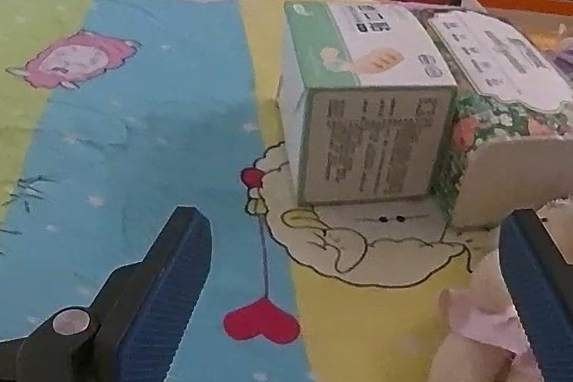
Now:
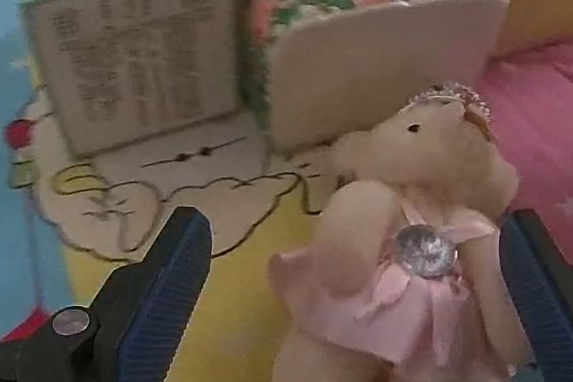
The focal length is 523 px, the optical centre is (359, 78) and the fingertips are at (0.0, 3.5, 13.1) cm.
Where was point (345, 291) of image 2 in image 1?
[489, 311]
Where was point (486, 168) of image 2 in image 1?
out of view
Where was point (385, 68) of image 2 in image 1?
[540, 182]
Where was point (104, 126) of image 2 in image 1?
[333, 185]
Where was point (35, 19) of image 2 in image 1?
[315, 99]
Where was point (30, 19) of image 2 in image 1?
[310, 99]
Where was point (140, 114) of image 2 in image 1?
[361, 183]
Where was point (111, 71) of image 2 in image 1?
[353, 148]
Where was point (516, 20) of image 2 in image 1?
out of view
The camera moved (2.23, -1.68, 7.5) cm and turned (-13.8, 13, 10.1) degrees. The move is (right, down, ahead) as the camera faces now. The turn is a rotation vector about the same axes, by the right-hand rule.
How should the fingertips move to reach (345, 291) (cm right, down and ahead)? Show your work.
In image 1: (489, 311)
Lens distortion: too large to triangulate
Depth ≈ 11.3 cm
Right of the camera ≈ -0.3 cm
Down from the camera ≈ 4.9 cm
From the fingertips = (right, down, depth) - fingertips = (-0.3, 4.9, 11.3) - (0.0, 3.5, 13.1) = (-0.3, 1.4, -1.8) cm
Between the fingers? yes
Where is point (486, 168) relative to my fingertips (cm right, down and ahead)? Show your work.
In image 1: out of view, so can't triangulate
Depth ≈ 14.6 cm
Right of the camera = (x - centre x) * depth / focal length = (486 - 359) * 14.6 / 523 = 3.5 cm
Down from the camera = (y - centre y) * depth / focal length = (168 - 78) * 14.6 / 523 = 2.5 cm
From the fingertips = (right, down, depth) - fingertips = (3.5, 2.5, 14.6) - (0.0, 3.5, 13.1) = (3.5, -1.0, 1.5) cm
Between the fingers? no
